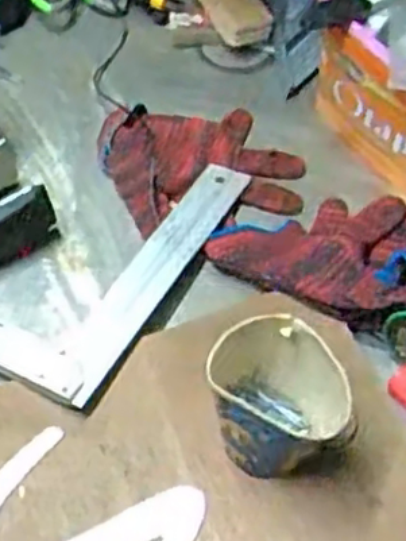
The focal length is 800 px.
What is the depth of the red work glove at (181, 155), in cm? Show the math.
Edge pixels: (115, 188), (303, 160)
Actual span: about 16.3 cm
Apparent span = sqrt((303 - 115)^2 + (188 - 160)^2) = 190 px
Depth = focal length * actual span / apparent span = 800 * 16.3 / 190 = 68.6 cm
